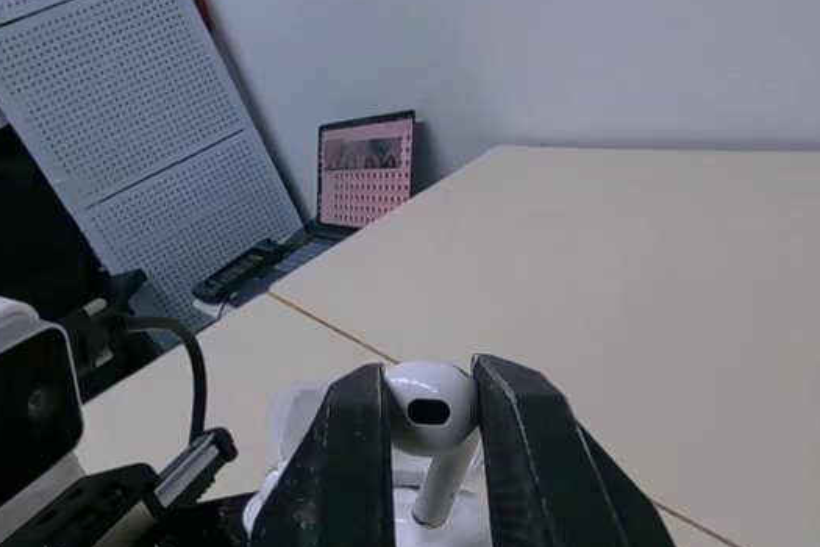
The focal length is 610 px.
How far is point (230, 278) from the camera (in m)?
1.153
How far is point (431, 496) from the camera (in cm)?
10.7
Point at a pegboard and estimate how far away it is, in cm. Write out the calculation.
Location: (97, 114)
Edge pixels: (28, 147), (203, 24)
Size in the image = sqrt((203 - 28)**2 + (147 - 24)**2) = 214 px
Real size ~ 44.5 cm
Depth = focal length * real size / size in the image = 610 * 44.5 / 214 = 126.8 cm
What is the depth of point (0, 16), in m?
1.128
